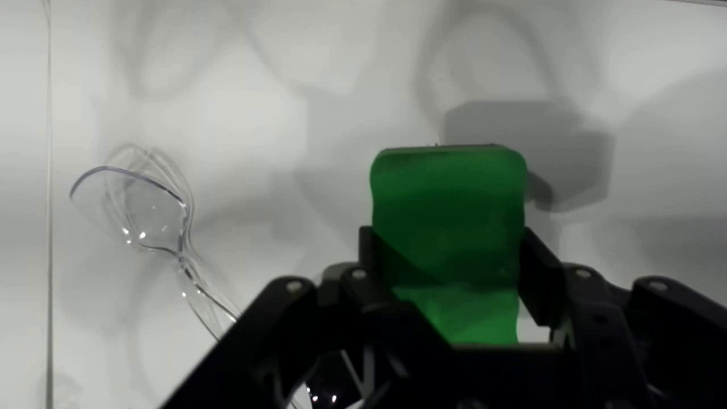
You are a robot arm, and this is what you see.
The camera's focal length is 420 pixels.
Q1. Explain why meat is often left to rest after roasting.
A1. Resting lets the juices settle back through the meat, so less is lost when it is carved.

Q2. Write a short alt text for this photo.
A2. A black robotic gripper holds a green block above a white surface, with clear plastic cutlery to the left.

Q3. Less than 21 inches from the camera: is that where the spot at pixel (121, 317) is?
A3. yes

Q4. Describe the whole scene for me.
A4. A black gripper reaches in from the bottom of the view with a green, block-shaped object between its fingers. Clear plastic cutlery, including what looks like a spoon, lies to the left on a pale surface. Several soft grey shadows fall across the surface.

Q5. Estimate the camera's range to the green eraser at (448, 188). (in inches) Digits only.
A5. 5.8

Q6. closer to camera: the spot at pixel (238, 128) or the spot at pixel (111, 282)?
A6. spot at pixel (238, 128)

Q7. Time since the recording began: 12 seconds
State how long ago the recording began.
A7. The recording began 12 seconds ago.

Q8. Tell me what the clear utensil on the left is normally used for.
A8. Scooping, stirring or eating food

